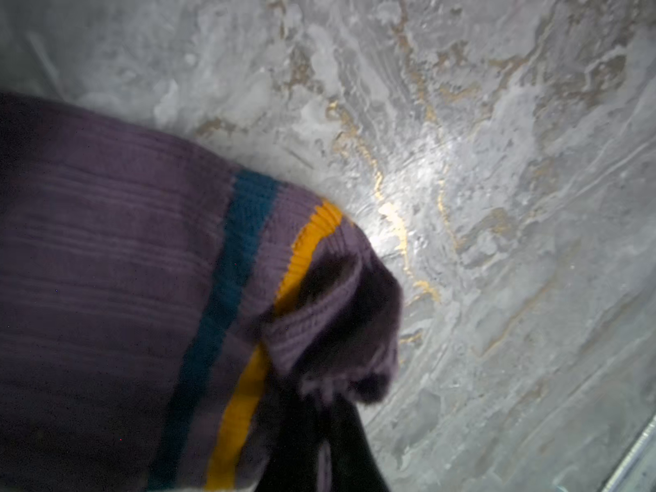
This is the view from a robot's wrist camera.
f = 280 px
> Which one is closer to the lens, the spot at (283, 102) or the spot at (514, 273), in this image?
A) the spot at (514, 273)
B) the spot at (283, 102)
B) the spot at (283, 102)
> What's the distance between the spot at (542, 331) and the spot at (448, 44)?
A) 5.0 inches
B) 17.1 inches
C) 9.2 inches
D) 31.5 inches
A) 5.0 inches
> Camera distance of the spot at (449, 285)?
A) 4.4 inches
B) 1.8 inches
C) 2.8 inches
D) 6.9 inches
A) 4.4 inches
> Determine whether the spot at (542, 331) is located at a distance greater than 10 inches from the camera.
A) No
B) Yes
A) No
> Depth-wise, which is further back, the spot at (422, 171) or the spot at (636, 227)?
A) the spot at (422, 171)
B) the spot at (636, 227)
B) the spot at (636, 227)
